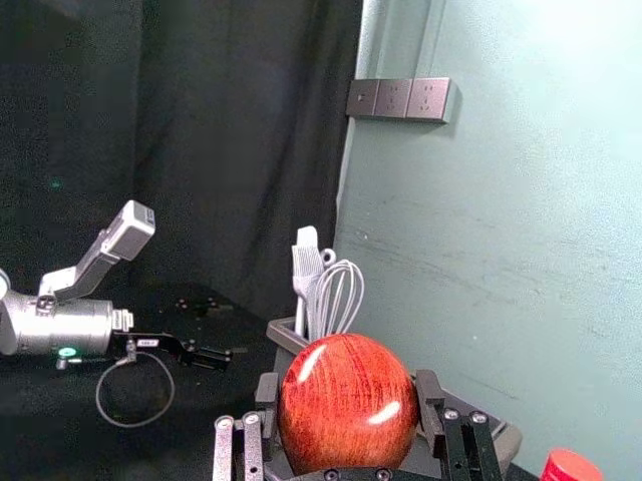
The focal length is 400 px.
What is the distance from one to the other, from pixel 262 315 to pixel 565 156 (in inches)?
30.04

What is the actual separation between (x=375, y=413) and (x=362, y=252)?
86.4cm

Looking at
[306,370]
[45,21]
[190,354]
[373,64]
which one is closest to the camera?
[306,370]

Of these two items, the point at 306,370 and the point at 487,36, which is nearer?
the point at 306,370

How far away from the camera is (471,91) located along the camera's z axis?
0.810 m

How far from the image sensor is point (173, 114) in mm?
786

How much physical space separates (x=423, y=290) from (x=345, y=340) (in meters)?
0.771

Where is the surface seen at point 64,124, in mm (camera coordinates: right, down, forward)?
(-444, -203, 680)

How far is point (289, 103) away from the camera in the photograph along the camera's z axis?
913 millimetres

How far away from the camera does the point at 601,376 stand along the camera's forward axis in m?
0.679

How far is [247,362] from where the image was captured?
62.7 cm

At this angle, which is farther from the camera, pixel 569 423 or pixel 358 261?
pixel 358 261

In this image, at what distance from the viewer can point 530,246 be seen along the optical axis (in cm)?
74.8

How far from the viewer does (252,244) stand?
962mm

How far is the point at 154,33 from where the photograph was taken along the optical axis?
717mm

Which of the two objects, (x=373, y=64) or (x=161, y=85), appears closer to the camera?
(x=161, y=85)

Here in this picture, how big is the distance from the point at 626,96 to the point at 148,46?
2.728ft

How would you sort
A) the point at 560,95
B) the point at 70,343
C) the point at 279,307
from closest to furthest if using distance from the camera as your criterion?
1. the point at 70,343
2. the point at 560,95
3. the point at 279,307

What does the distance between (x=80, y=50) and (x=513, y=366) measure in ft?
3.199

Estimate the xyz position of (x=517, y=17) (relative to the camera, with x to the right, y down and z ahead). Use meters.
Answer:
(0.377, -0.429, 0.748)

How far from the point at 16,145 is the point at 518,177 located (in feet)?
2.937

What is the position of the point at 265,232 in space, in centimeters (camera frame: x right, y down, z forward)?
(-13.5, -2.1, 97.2)

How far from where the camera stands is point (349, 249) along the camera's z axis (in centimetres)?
102.3
